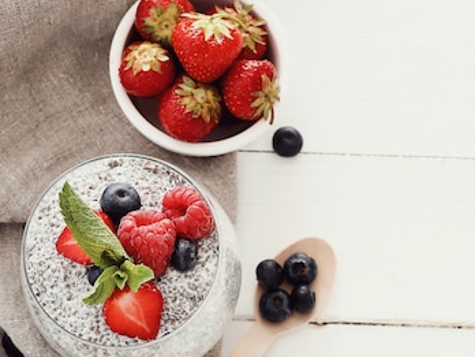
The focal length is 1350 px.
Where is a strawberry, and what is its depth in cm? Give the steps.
Pixel: (206, 44)
Opposite edges: (195, 80), (217, 12)
Apparent size = sqrt((217 - 195)^2 + (80 - 12)^2) = 71 px
Real size: about 3.2 cm
Distance from the camera = focal length * real size / apparent size = 1350 * 3.2 / 71 = 60.8 cm
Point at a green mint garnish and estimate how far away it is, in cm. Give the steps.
Pixel: (100, 249)
Opposite edges: (63, 185), (133, 290)
Apparent size = sqrt((133 - 63)^2 + (290 - 185)^2) = 126 px
Real size: about 5.3 cm
Distance from the camera = focal length * real size / apparent size = 1350 * 5.3 / 126 = 56.8 cm
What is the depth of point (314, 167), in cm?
69.6
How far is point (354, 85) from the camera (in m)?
0.701
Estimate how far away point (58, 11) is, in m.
0.641
